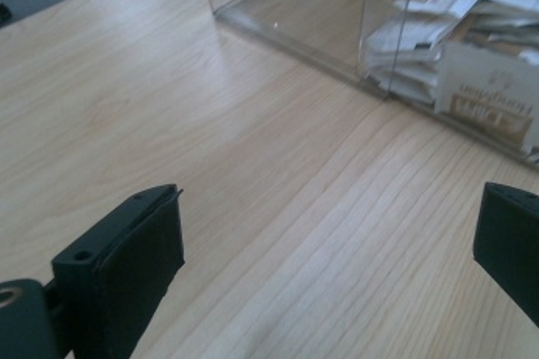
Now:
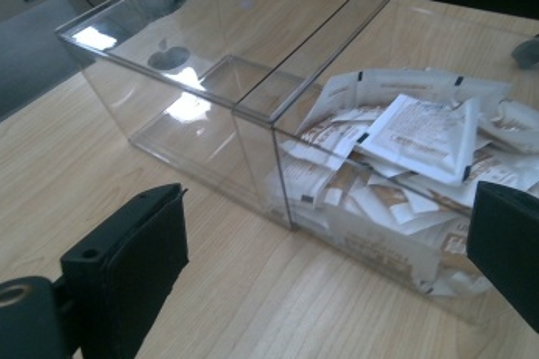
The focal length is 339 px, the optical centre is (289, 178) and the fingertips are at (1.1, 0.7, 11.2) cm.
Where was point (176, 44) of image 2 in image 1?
out of view
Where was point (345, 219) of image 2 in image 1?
[466, 61]
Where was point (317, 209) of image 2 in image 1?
[427, 65]
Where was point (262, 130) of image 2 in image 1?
out of view
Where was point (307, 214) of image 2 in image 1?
[413, 73]
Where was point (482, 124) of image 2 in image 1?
out of view
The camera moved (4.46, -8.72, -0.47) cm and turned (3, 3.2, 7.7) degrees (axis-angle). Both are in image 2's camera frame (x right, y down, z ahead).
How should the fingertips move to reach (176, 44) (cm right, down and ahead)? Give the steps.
In image 1: out of view, so can't triangulate
Depth ≈ 31.6 cm
Right of the camera = (x - centre x) · depth / focal length = (176 - 289) · 31.6 / 339 = -10.5 cm
Down from the camera = (y - centre y) · depth / focal length = (44 - 178) · 31.6 / 339 = -12.5 cm
Offset = (right, down, depth) - fingertips = (-10.5, -12.5, 31.6) - (1.1, 0.7, 11.2) = (-11.6, -13.2, 20.4) cm
Between the fingers? no
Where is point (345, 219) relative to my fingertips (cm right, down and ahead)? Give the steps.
In image 1: (466, 61)
Lens distortion: small
Without the rotation = (466, 61) rotated by (-3, -3.2, -7.7) degrees = (425, 63)
Parallax in y = 63 - 219 = -156 px
Pixels from centre = 63 - 178 = -115 px
Depth = (focal length · move down - pixels from centre · move ahead) / parallax = (339 · (-8.72) - (-115) · (-0.47)) / (-156) = (-2956.08 - 54.05) / (-156) = -3010.13 / (-156) = 19.3 cm
Right of the camera = (x - centre x) · depth / focal length = (345 - 289) · 19.3 / 339 = 3.2 cm
Down from the camera = (y - centre y) · depth / focal length = (219 - 178) · 19.3 / 339 = 2.3 cm
Offset = (right, down, depth) - fingertips = (3.2, 2.3, 19.3) - (1.1, 0.7, 11.2) = (2.1, 1.6, 8.1) cm
Between the fingers? no
